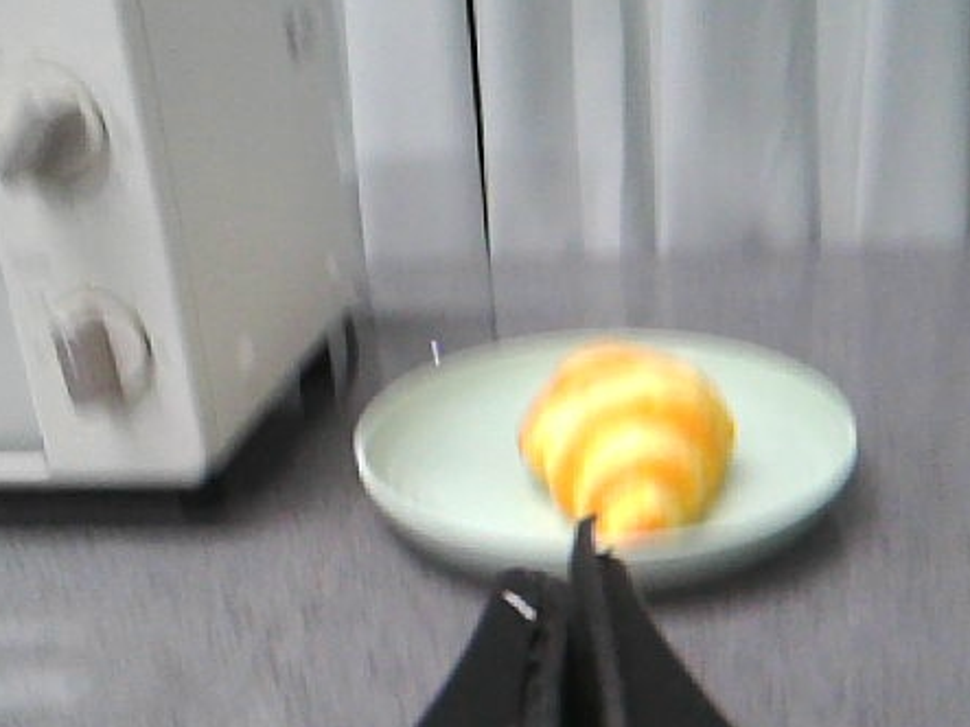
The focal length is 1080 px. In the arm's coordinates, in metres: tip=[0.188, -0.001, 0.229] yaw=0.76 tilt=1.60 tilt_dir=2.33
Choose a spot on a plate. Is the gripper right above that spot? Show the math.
Plate: at (780, 428)
Spot straight below the gripper: below the image
Offset right in the image ≈ 0.087 m
Offset up in the image ≈ 0.323 m
Image right, in the arm's axes = (cos(yaw), sin(yaw)) = (cos(0.76), sin(0.76)) = (0.725, 0.689)
Image up, in the arm's axes = (-sin(yaw), cos(yaw)) = (-0.689, 0.725)
Move = offset right × image right + offset up × image up = 0.087 × (0.725, 0.689) + 0.323 × (-0.689, 0.725) = (-0.159, 0.294) m
New position = tip + move = (0.188, -0.001) + (-0.159, 0.294) = (0.029, 0.293) m
Length of the move = √((-0.159)² + 0.294²) = 0.334 m
Lined up (within 0.02 m)? 0.334 ≥ 0.02, so no
